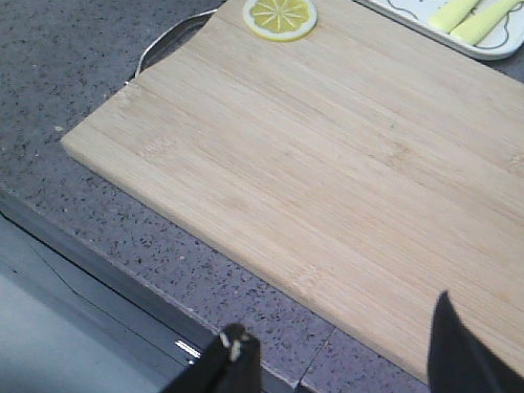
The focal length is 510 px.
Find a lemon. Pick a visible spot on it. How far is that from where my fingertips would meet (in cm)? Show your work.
Where the fingertips would meet: pixel (344, 357), depth ~ 11.7 cm
Lemon: pixel (279, 14), depth ~ 40.7 cm
Forward = object depth - fingertip depth = 40.7 - 11.7 = 29.0 cm
Right of the fingertips ~ -4.4 cm
Down from the fingertips ~ -19.0 cm
Straight-line distance = sqrt(forward**2 + right**2 + down**2) = sqrt(29.0**2 + (-4.4)**2 + (-19.0)**2) = 34.9 cm
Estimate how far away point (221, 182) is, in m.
0.330
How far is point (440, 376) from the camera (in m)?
0.095
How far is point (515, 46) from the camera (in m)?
0.426
